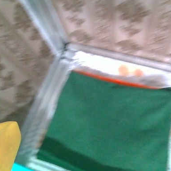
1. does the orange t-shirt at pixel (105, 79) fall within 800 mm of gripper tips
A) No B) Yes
B)
